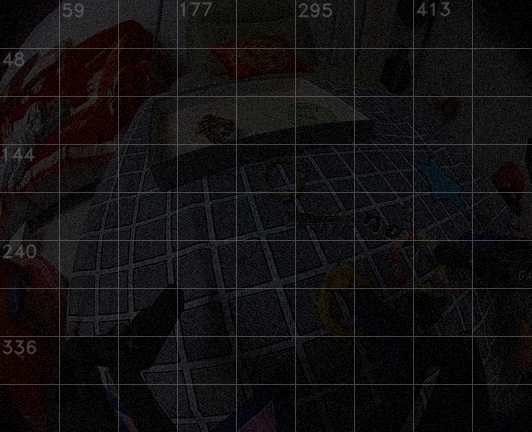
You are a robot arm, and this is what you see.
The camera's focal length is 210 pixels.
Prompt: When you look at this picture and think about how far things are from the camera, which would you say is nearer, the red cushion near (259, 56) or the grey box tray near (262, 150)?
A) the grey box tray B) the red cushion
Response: A

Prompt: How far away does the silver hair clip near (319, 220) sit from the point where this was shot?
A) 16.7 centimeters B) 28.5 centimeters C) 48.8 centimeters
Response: A

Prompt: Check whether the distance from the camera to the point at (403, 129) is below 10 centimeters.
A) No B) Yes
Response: A

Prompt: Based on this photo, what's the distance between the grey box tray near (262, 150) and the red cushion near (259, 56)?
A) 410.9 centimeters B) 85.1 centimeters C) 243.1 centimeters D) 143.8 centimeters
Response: B

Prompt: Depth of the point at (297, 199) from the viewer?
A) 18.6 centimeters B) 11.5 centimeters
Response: A

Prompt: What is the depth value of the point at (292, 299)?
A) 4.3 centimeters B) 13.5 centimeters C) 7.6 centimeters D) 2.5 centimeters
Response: B

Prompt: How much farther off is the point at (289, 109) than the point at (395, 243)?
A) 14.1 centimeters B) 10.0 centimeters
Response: B

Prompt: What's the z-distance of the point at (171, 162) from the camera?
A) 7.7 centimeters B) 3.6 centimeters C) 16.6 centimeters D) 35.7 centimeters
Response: C

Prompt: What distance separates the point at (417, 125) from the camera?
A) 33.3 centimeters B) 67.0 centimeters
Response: A

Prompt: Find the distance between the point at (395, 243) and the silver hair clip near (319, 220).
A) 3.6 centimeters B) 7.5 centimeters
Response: B

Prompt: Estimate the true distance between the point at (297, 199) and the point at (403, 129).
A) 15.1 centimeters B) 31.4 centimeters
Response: B

